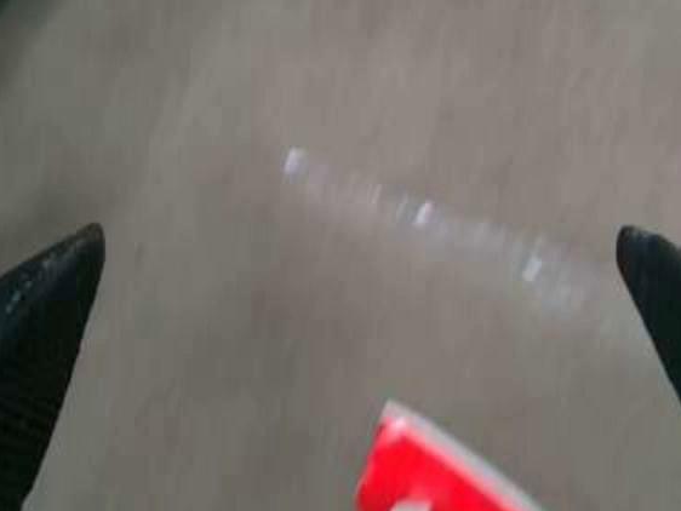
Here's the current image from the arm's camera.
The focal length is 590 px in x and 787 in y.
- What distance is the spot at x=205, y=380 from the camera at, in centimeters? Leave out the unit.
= 45.8
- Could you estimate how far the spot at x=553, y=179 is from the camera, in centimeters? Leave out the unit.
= 49.3
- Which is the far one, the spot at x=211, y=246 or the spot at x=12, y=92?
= spot at x=12, y=92
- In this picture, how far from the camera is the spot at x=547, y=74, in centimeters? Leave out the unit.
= 53.4
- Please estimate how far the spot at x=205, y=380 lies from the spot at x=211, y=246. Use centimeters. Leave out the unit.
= 9.1
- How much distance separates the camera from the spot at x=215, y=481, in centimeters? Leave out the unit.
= 42.8
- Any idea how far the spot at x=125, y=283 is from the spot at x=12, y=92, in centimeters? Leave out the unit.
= 24.4
